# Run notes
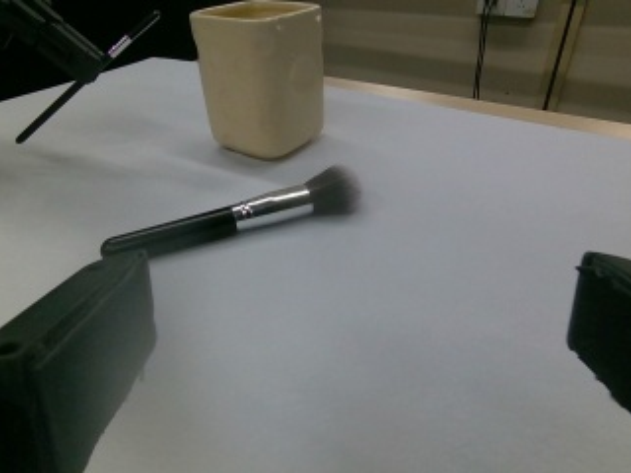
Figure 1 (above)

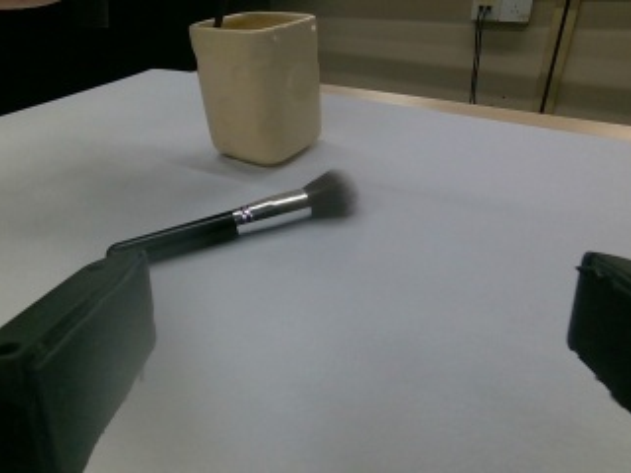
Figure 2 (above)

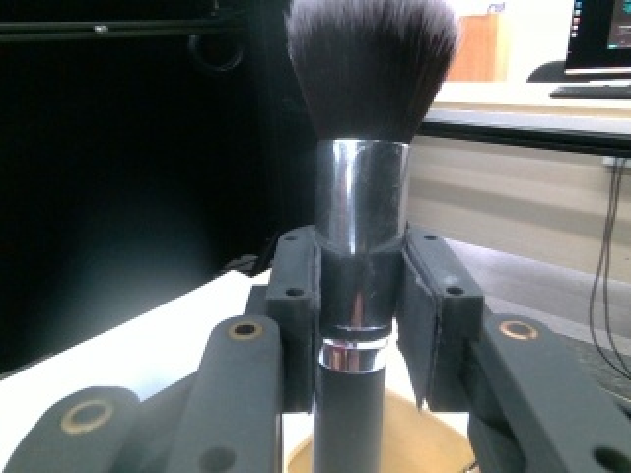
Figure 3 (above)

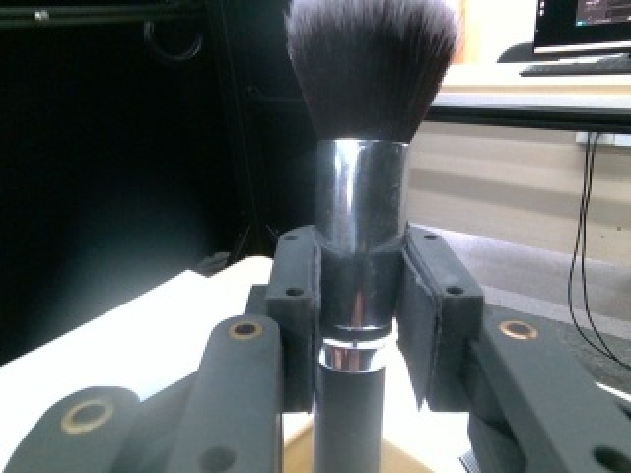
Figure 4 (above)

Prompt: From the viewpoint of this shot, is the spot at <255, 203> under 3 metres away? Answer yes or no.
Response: Yes.

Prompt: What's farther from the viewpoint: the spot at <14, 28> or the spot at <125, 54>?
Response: The spot at <125, 54>.

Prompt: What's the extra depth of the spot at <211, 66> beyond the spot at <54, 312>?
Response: 0.246 metres.

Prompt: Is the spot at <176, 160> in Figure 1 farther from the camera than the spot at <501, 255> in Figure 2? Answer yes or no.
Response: Yes.

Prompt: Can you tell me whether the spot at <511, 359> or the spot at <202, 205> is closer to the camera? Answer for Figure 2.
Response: The spot at <511, 359>.

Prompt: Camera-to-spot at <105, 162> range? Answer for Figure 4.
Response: 1.190 metres.

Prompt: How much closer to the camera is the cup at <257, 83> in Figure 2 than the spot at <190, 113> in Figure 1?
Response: 0.137 metres.

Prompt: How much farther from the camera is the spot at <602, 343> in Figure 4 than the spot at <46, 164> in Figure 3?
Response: 0.195 metres.

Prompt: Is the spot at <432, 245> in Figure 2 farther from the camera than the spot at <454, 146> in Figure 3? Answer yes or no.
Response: No.

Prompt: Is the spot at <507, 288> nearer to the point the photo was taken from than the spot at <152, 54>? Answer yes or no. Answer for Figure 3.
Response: No.

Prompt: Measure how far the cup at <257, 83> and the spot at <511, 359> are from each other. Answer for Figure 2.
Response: 0.251 metres.

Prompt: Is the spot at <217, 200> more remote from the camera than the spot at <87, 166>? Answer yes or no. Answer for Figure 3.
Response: Yes.

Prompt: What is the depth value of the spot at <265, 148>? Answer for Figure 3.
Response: 1.495 metres.

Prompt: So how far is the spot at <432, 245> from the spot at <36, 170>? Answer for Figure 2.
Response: 0.358 metres.

